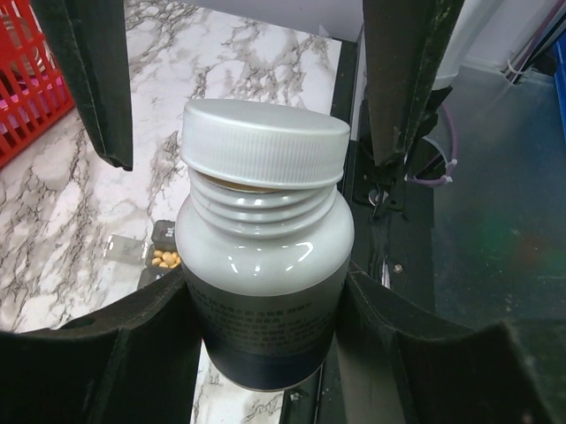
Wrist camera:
How far back from the lens is the spot at 138,259?
Answer: Around 38.5 centimetres.
how far away is the spot at 364,138 from the camera in this shot
Answer: Depth: 49.5 centimetres.
The spot at 203,347 is how far from the camera?
Answer: It's roughly 34.8 centimetres from the lens.
What is the depth value of the spot at 517,220?
Answer: Its depth is about 48.6 centimetres.
distance from camera to the spot at 37,292?
Answer: Depth: 35.2 centimetres.
which is nearer, the spot at 381,216 or the spot at 285,188
Answer: The spot at 285,188 is in front.
